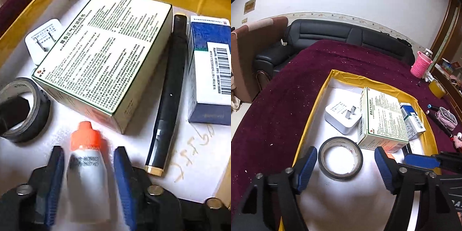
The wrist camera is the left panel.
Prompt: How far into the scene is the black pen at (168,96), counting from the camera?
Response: About 134 millimetres from the camera.

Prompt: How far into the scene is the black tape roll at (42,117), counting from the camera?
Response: About 165 millimetres from the camera.

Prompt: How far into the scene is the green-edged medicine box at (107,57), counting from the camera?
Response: About 129 millimetres from the camera.

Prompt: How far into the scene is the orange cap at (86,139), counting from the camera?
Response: About 130 millimetres from the camera.

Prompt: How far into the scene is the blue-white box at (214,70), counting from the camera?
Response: About 109 millimetres from the camera.

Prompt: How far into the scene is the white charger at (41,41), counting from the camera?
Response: About 184 millimetres from the camera.

